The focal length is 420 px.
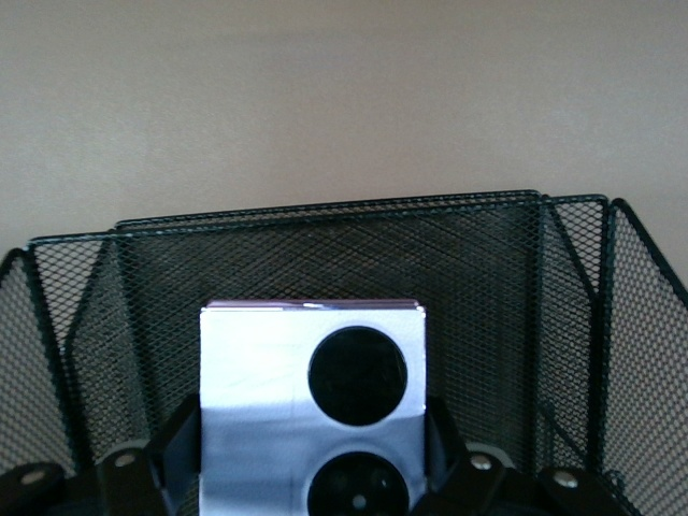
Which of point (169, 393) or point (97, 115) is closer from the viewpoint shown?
point (97, 115)

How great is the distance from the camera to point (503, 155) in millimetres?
238

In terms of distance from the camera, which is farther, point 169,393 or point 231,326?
point 169,393

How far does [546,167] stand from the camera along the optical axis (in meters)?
0.240

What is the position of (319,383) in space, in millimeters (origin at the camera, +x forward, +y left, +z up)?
(127, 8, -38)

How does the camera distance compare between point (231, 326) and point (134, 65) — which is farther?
point (134, 65)

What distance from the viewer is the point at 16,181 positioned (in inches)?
8.92

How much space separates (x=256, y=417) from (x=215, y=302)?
0.129 ft

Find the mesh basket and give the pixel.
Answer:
[323, 253]

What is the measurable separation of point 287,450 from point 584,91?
24.2 cm

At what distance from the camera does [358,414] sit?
126mm

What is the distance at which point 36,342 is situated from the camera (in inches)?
6.31

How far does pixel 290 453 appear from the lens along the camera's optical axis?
0.126 m

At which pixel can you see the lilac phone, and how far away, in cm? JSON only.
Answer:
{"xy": [269, 366], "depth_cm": 12.9}

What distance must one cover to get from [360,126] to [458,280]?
0.105 m

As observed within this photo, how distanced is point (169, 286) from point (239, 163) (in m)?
0.080

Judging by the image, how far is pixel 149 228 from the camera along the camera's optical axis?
0.218 meters

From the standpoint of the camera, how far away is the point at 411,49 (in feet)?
0.741

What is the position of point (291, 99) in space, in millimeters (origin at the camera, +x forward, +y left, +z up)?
(227, 30, 88)
